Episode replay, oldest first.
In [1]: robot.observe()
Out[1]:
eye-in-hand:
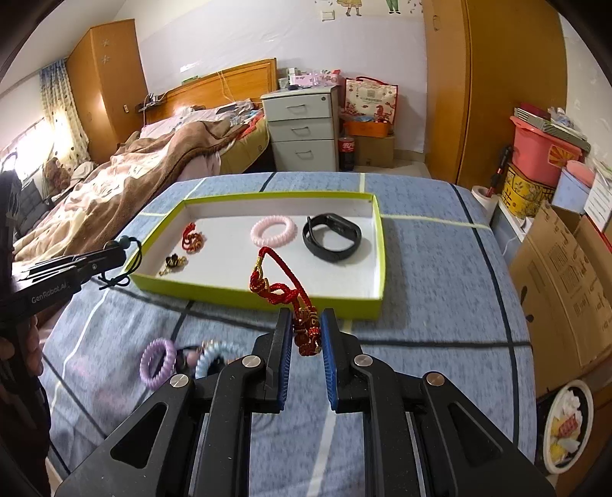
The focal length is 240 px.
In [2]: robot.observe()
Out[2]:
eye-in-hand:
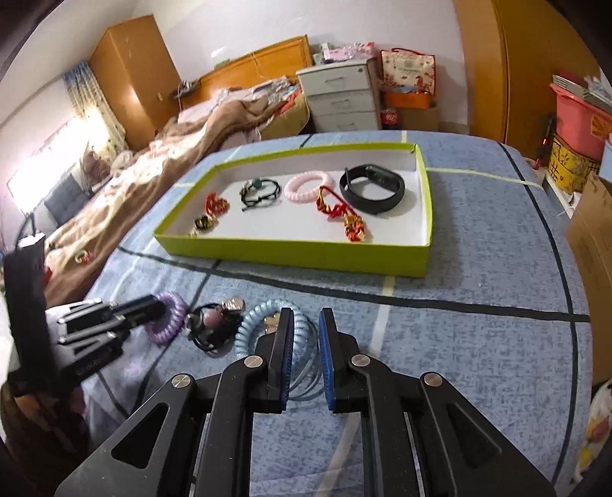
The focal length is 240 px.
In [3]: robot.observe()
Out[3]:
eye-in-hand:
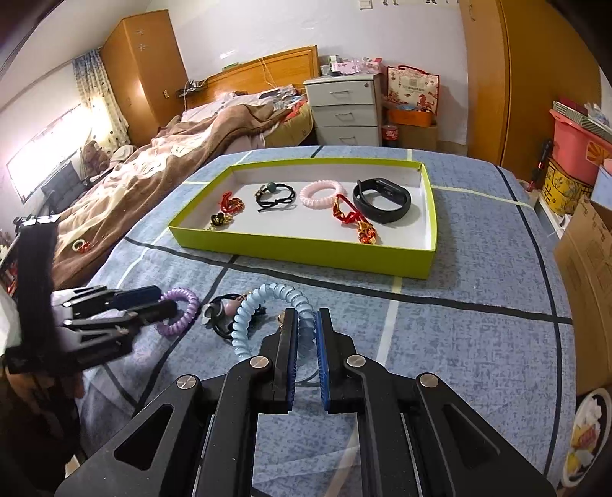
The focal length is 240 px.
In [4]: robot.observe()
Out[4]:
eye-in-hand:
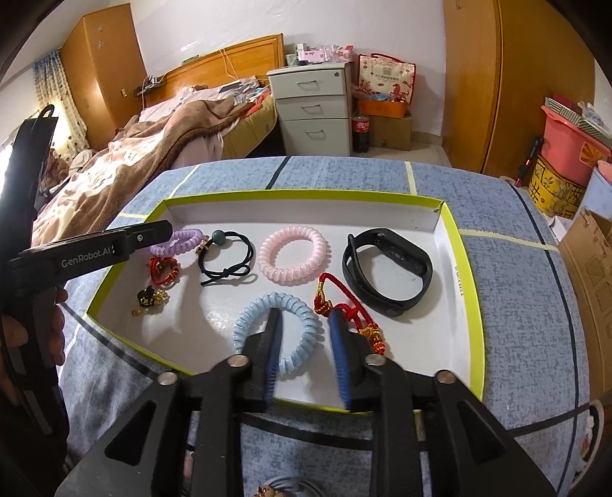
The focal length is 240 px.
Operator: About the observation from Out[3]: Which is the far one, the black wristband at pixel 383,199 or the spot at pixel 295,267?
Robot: The black wristband at pixel 383,199.
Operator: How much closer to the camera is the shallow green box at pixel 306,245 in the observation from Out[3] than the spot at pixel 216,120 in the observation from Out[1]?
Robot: 104.2 cm.
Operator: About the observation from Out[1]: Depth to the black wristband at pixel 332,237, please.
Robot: 26.2 cm.
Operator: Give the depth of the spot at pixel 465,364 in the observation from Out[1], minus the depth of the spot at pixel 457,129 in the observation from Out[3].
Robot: -109.8 cm.
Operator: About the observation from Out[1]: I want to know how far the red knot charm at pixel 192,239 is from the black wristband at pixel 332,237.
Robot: 18.0 cm.
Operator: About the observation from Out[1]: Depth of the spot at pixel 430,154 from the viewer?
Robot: 127.7 cm.
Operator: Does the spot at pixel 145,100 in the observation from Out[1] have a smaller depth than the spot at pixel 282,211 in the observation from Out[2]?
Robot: No.
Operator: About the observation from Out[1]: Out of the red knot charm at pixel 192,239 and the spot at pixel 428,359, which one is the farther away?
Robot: The red knot charm at pixel 192,239.
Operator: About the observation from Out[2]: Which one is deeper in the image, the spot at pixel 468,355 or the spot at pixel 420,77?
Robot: The spot at pixel 420,77.
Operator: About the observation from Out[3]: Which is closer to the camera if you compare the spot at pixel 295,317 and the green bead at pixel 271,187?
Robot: The spot at pixel 295,317.
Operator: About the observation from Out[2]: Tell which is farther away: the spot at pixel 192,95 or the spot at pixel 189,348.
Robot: The spot at pixel 192,95.
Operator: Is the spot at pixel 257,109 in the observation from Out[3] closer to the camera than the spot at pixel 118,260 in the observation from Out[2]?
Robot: No.
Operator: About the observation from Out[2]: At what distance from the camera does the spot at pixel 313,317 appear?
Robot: 15.2 cm.
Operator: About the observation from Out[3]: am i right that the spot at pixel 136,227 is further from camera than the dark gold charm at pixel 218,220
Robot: Yes.
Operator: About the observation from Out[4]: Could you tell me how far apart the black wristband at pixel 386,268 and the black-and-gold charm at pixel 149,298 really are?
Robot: 18.7 cm.
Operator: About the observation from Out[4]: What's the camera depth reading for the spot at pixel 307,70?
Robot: 87.8 cm.
